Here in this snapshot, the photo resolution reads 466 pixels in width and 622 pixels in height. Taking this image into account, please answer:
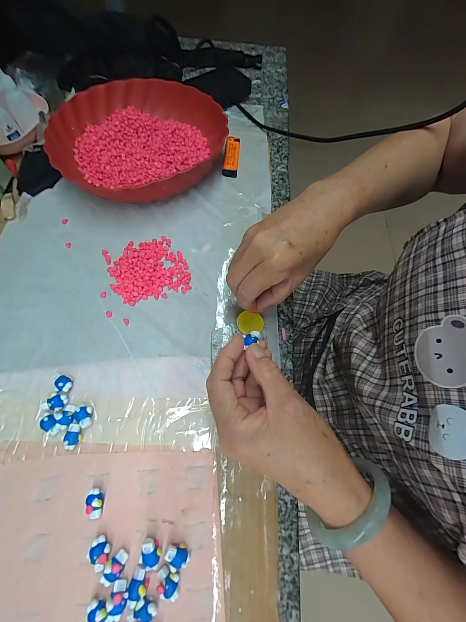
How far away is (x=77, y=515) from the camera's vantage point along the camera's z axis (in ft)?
0.735

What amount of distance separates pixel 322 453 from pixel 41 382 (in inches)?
10.83

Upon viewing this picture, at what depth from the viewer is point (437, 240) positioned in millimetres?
211

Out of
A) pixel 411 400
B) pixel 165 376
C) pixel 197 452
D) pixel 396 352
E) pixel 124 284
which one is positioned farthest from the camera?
pixel 124 284

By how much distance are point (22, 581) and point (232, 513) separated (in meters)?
0.174

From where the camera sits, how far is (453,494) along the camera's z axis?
0.165 metres

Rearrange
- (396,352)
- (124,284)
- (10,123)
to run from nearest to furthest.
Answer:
(396,352)
(124,284)
(10,123)

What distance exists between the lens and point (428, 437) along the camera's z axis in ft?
0.570

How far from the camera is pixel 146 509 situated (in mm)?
227

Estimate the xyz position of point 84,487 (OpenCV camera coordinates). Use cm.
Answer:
(-13.4, 15.9, 23.1)

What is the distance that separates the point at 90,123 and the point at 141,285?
310mm

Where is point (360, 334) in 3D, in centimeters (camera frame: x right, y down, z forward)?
(13.7, 2.5, 27.6)

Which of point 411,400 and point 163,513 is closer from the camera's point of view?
point 411,400

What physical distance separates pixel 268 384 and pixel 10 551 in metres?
0.257

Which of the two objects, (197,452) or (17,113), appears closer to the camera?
(197,452)

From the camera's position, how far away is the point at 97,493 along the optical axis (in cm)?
22.3

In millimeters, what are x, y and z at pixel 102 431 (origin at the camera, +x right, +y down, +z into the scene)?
(-126, 117, 249)

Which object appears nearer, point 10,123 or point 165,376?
point 165,376

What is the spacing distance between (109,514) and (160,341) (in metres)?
0.159

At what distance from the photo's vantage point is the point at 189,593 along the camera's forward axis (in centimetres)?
20.6

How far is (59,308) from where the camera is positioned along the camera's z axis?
300 millimetres

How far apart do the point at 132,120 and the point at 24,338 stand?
1.239ft

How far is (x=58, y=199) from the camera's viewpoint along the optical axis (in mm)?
368
